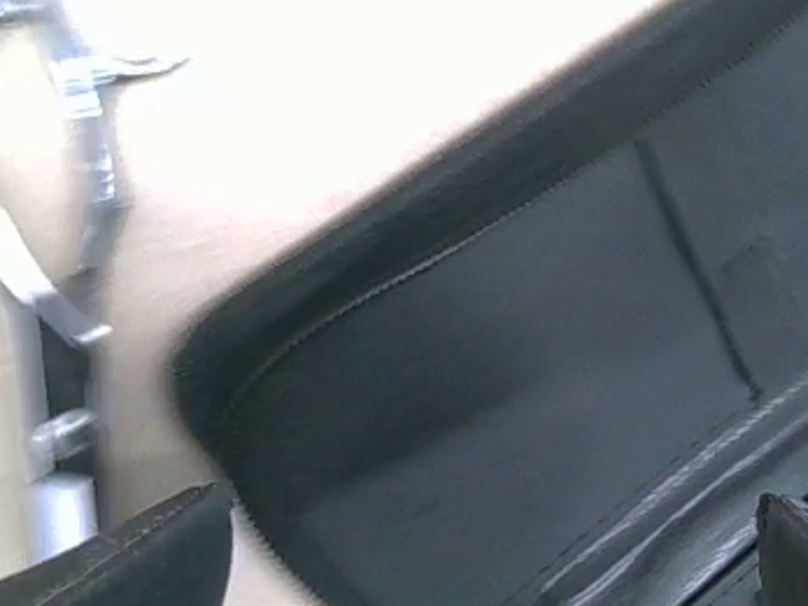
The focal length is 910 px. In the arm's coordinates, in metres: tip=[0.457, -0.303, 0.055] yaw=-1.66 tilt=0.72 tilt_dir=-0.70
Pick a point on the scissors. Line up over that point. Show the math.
Scissors: at (57, 327)
Going straight down, the gripper lands at: (421, 442)
Offset right in the image: about -0.060 m
Offset up in the image: about 0.029 m
Image right, in the arm's axes = (cos(yaw), sin(yaw)) = (cos(-1.66), sin(-1.66)) = (-0.089, -0.996)
Image up, in the arm's axes = (-sin(yaw), cos(yaw)) = (0.996, -0.089)
Move = offset right * image right + offset up * image up = -0.060 * (-0.089, -0.996) + 0.029 * (0.996, -0.089) = (0.034, 0.057) m
New position = tip + move = (0.457, -0.303) + (0.034, 0.057) = (0.491, -0.246) m
Length of the move = sqrt(0.034^2 + 0.057^2) = 0.066 m
Lined up already (within 0.02 m)? 0.066 >= 0.02, so no
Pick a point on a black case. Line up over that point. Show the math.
Black case: at (792, 245)
Going straight down, the gripper lands at: (421, 442)
Offset right in the image: about 0.087 m
Offset up in the image: about 0.033 m
Image right, in the arm's axes = (cos(yaw), sin(yaw)) = (cos(-1.66), sin(-1.66)) = (-0.089, -0.996)
Image up, in the arm's axes = (-sin(yaw), cos(yaw)) = (0.996, -0.089)
Move = offset right * image right + offset up * image up = 0.087 * (-0.089, -0.996) + 0.033 * (0.996, -0.089) = (0.025, -0.090) m
New position = tip + move = (0.457, -0.303) + (0.025, -0.090) = (0.482, -0.393) m
Length of the move = sqrt(0.025^2 + (-0.090)^2) = 0.093 m
Lined up already (within 0.02 m)? 0.093 >= 0.02, so no
